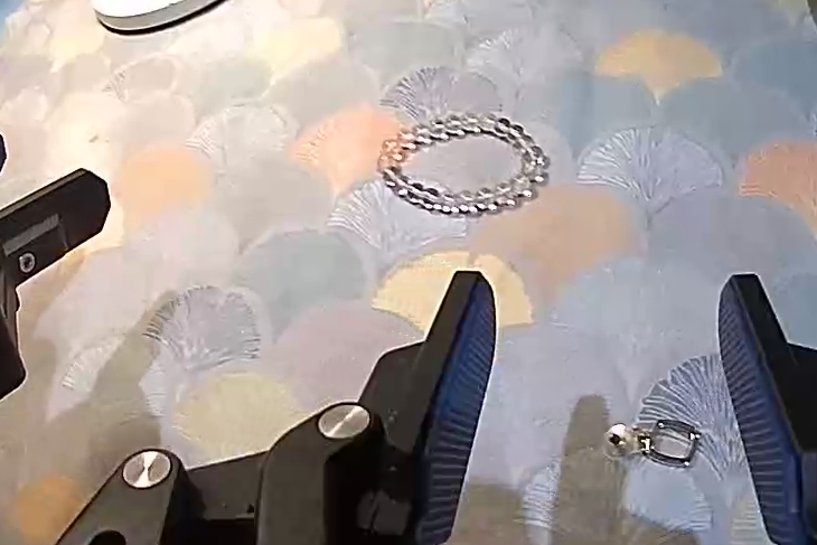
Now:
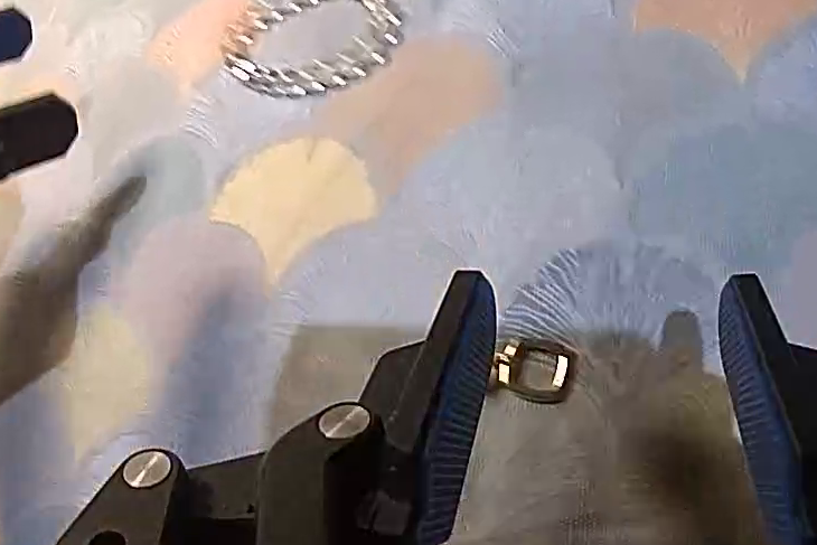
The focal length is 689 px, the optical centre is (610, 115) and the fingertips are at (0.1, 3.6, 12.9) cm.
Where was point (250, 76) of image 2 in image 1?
[406, 190]
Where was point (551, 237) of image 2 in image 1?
[681, 349]
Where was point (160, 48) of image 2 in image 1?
[304, 147]
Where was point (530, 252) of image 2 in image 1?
[665, 358]
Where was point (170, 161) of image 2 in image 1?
[325, 251]
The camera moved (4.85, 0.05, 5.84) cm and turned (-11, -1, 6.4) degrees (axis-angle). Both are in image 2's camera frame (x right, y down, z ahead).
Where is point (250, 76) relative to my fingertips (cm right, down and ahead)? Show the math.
Same point in image 1: (406, 190)
Lens distortion: too large to triangulate
Depth by eye ≈ 22.1 cm
Right of the camera ≈ -12.8 cm
Down from the camera ≈ -1.4 cm
From the fingertips = (right, down, depth) − fingertips = (-12.8, -1.4, 22.1) − (0.1, 3.6, 12.9) = (-12.9, -5.0, 9.2) cm
Is that point where the fingertips would close? no
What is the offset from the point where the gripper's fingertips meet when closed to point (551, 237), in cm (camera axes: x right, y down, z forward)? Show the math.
Same point in image 1: (681, 349)
Lens distortion: small
Without the rotation = (681, 349) rotated by (11, 1, -6.4) degrees = (707, 200)
Shift in x = 707 − 551 = 156 px
Pixels from centre = 707 − 610 = 97 px
Depth = (focal length × move right − pixels from centre × move ahead) / shift = (689 × 4.85 − 97 × 5.84) / 156 = (3341.65 − 566.48) / 156 = 2775.17 / 156 = 17.8 cm
Right of the camera = (x − centre x) × depth / focal length = (551 − 610) × 17.8 / 689 = -1.5 cm
Down from the camera = (y − centre y) × depth / focal length = (237 − 115) × 17.8 / 689 = 3.2 cm
From the fingertips = (right, down, depth) − fingertips = (-1.5, 3.2, 17.8) − (0.1, 3.6, 12.9) = (-1.6, -0.4, 4.9) cm
Is that point where the fingertips would close? no
